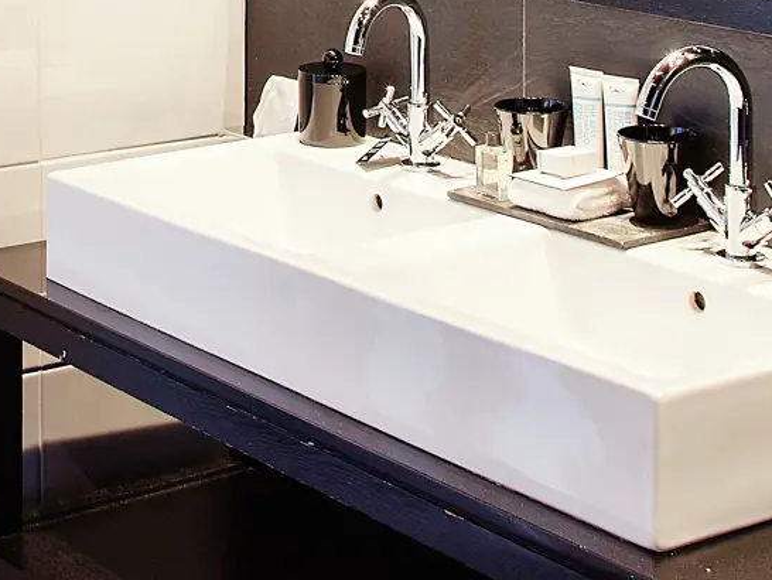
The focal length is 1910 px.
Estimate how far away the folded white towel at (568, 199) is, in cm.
182.4
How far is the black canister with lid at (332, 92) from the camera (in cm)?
218.2
